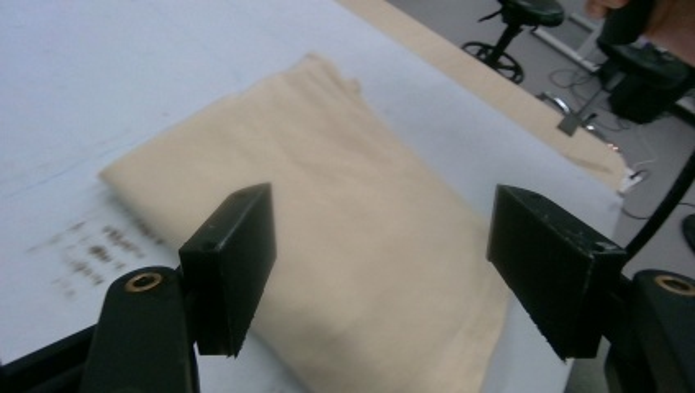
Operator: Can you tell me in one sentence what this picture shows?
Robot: A black two-jawed gripper is held over a folded beige cloth on a white-covered table, with black seating and cables on the floor behind.
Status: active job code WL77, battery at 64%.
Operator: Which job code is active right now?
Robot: The active job code is WL77.
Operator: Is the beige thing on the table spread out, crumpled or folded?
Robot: Neatly folded
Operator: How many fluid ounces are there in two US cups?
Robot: Two US cups hold 16 US fluid ounces.
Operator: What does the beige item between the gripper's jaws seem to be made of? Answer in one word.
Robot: Fabric
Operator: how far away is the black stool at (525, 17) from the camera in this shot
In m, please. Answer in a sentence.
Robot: Judging by eye, the black stool at (525, 17) is 1.393 metres from the camera.
